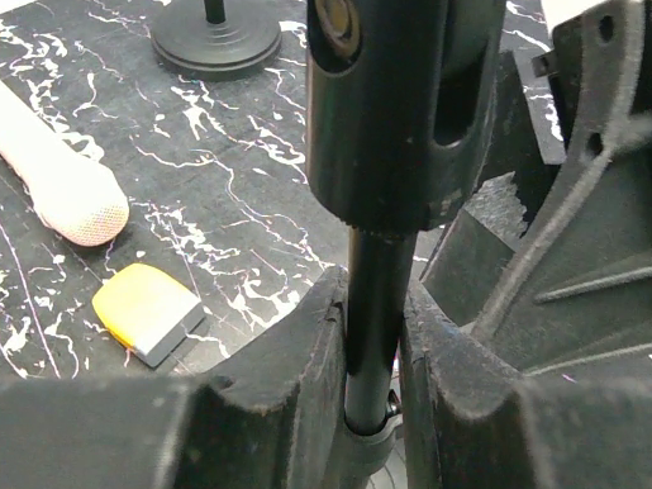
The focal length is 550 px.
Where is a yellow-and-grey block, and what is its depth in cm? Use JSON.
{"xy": [147, 307], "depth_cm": 30.8}
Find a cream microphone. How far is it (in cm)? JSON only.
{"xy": [76, 193], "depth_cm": 32.6}
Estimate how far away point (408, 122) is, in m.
0.07
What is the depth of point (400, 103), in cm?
7.1
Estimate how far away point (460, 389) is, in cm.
7.3
